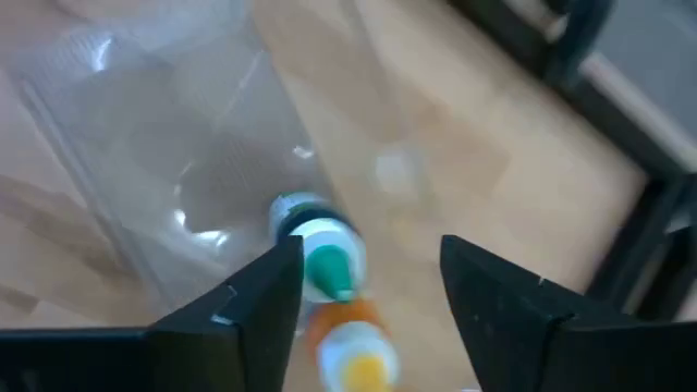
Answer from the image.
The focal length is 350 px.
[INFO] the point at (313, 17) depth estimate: 21cm
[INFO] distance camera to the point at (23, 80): 18cm
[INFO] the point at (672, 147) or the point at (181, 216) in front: the point at (181, 216)
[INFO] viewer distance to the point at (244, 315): 6cm
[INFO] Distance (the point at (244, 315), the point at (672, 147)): 34cm
